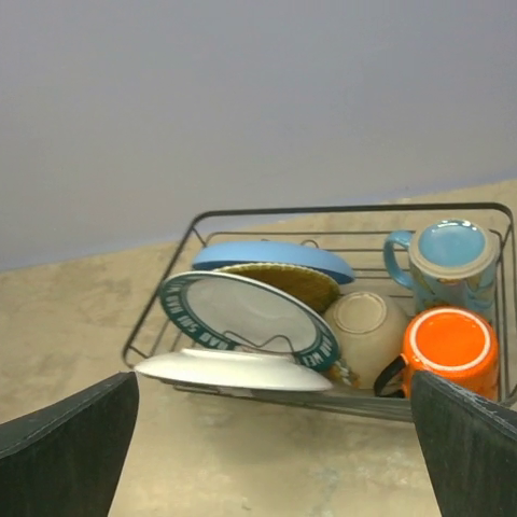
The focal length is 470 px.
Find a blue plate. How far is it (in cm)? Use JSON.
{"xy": [229, 253], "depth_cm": 49.0}
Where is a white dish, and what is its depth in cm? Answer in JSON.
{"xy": [229, 368], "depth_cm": 40.8}
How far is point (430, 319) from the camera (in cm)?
44.4
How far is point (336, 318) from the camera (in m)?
0.507
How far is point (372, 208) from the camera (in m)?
0.713
